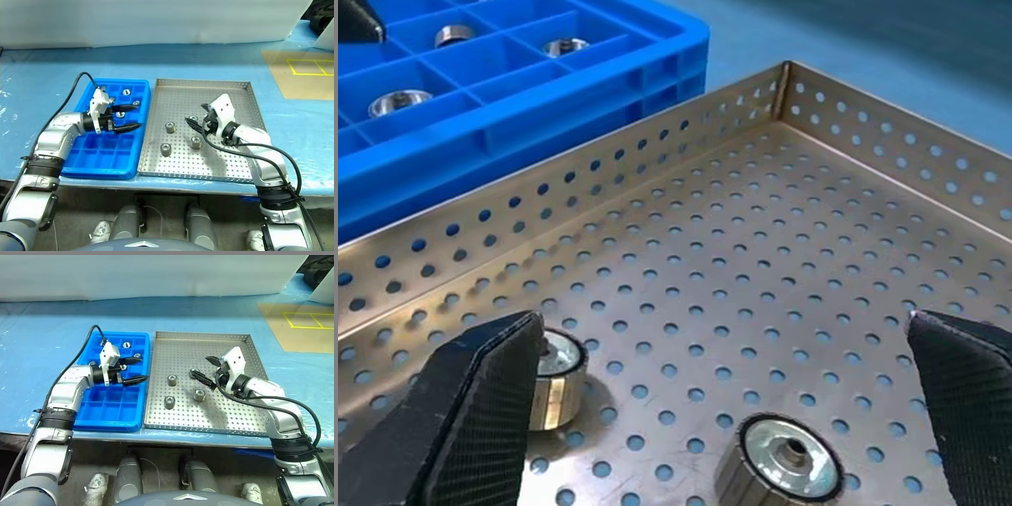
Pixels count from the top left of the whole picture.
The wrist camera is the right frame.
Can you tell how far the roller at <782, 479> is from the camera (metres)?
0.159 m

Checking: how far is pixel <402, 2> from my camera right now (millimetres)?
389 mm

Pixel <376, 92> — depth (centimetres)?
30.6 cm

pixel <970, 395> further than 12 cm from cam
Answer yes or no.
No

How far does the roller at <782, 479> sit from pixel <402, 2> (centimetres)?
39.9 cm

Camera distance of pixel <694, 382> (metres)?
0.211 m

